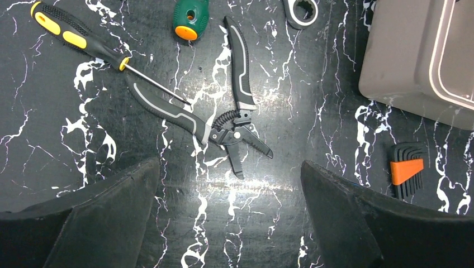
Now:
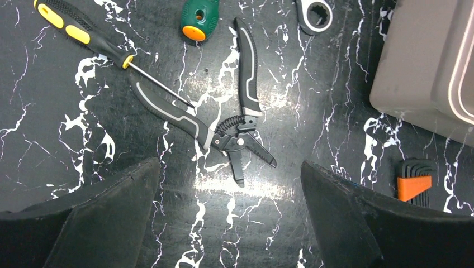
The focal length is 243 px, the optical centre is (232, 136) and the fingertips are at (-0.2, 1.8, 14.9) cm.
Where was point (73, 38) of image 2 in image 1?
[70, 44]
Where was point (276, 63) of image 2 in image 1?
[267, 58]
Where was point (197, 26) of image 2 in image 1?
[189, 26]
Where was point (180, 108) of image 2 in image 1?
[177, 106]
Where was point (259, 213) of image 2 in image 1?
[259, 203]
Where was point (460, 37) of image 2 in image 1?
[437, 23]
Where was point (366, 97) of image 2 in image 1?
[356, 86]
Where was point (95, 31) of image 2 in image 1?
[91, 36]
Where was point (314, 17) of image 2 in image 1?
[301, 11]
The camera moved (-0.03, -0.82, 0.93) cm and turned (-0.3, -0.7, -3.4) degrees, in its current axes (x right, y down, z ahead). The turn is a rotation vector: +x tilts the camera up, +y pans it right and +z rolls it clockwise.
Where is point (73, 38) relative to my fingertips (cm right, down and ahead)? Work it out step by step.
In image 1: (70, 44)
Lens distortion: small
Without the rotation = (70, 44) rotated by (0.3, 0.7, 3.4) degrees = (80, 34)
Shift in x = 80 - 73 = 7 px, too small to triangulate
Depth by eye ≈ 22.3 cm
Right of the camera ≈ -14.9 cm
Down from the camera ≈ -9.2 cm
Offset = (right, down, depth) - fingertips = (-14.9, -9.2, 22.3) - (-0.2, 1.8, 14.9) = (-14.7, -11.0, 7.4) cm
Would the fingertips close on that exact spot? no
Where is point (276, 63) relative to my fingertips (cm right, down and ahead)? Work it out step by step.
In image 1: (267, 58)
Lens distortion: small
Without the rotation = (267, 58) rotated by (0.3, 0.7, 3.4) degrees = (275, 59)
Shift in y = 59 - 63 = -4 px, too small to triangulate
Depth by eye ≈ 26.6 cm
Right of the camera = (x - centre x) * depth / focal length = (276 - 232) * 26.6 / 243 = 4.8 cm
Down from the camera = (y - centre y) * depth / focal length = (63 - 136) * 26.6 / 243 = -8.0 cm
Offset = (right, down, depth) - fingertips = (4.8, -8.0, 26.6) - (-0.2, 1.8, 14.9) = (5.0, -9.8, 11.7) cm
Would the fingertips close on that exact spot? no
